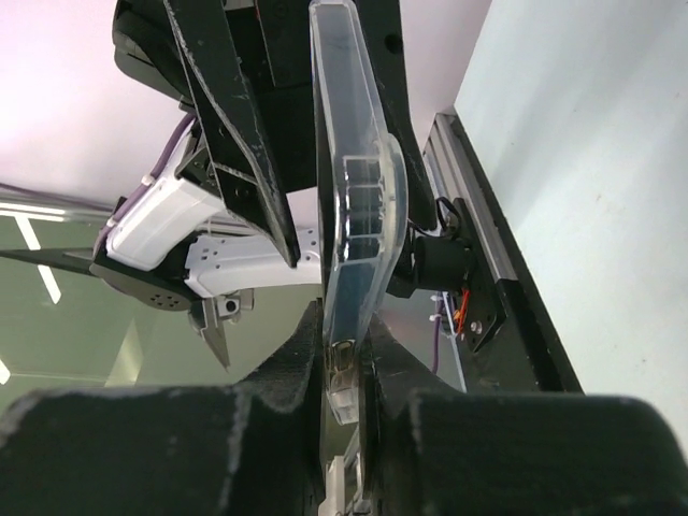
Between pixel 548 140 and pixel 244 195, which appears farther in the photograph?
pixel 548 140

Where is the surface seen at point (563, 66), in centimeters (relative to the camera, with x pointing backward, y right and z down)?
(-36.5, 18.9, -17.1)

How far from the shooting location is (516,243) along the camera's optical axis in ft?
1.385

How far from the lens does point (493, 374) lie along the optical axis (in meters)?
0.416

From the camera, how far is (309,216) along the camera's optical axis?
867 millimetres

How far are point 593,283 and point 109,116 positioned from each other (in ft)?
2.384

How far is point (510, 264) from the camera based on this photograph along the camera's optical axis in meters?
0.431

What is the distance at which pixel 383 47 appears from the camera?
0.573 feet

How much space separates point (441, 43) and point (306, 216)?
1.336 feet

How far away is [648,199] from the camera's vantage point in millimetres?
261

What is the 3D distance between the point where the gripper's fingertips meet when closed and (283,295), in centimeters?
87.3

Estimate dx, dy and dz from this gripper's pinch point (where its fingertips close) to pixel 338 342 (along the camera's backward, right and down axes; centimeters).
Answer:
(4.4, -0.1, 0.4)

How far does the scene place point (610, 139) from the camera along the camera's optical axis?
300 millimetres

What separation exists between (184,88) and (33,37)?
1.658 ft

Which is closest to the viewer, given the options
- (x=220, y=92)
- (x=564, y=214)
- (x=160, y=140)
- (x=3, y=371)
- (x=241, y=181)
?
(x=220, y=92)

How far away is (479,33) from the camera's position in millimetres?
552

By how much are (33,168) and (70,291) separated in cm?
43.6

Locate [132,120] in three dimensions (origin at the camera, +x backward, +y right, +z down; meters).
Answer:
(-0.684, -0.355, -0.230)

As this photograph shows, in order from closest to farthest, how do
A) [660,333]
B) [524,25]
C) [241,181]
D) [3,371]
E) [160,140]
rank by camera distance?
1. [241,181]
2. [660,333]
3. [524,25]
4. [160,140]
5. [3,371]

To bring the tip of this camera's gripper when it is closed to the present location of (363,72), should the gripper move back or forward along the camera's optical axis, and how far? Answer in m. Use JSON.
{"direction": "back", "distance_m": 0.062}

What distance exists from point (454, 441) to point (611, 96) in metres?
0.355

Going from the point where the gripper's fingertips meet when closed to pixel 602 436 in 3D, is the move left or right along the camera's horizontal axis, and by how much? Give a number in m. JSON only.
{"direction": "right", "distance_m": 0.021}

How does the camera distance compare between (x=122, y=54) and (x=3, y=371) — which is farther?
(x=3, y=371)

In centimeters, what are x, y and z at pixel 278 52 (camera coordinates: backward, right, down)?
(-18.7, -3.1, -9.3)

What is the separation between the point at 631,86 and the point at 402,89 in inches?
8.37

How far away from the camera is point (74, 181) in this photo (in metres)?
0.771

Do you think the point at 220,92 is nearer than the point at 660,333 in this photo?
Yes
